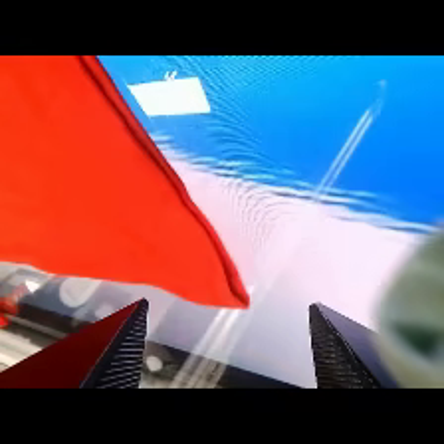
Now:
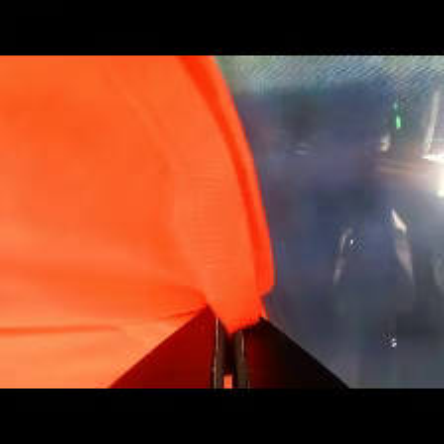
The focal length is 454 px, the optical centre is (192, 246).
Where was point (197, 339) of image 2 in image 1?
on the gripper
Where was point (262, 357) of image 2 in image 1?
on the gripper
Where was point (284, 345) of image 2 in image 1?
on the gripper
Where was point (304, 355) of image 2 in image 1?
on the gripper
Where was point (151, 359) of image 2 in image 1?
on the gripper
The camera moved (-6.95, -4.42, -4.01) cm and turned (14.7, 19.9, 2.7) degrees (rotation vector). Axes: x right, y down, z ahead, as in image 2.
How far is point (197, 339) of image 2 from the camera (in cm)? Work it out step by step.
Same point in image 1: it moves with the camera, so can't triangulate
Depth ≈ 12.6 cm
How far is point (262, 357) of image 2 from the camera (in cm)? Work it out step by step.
Same point in image 1: it moves with the camera, so can't triangulate
Depth ≈ 11.6 cm
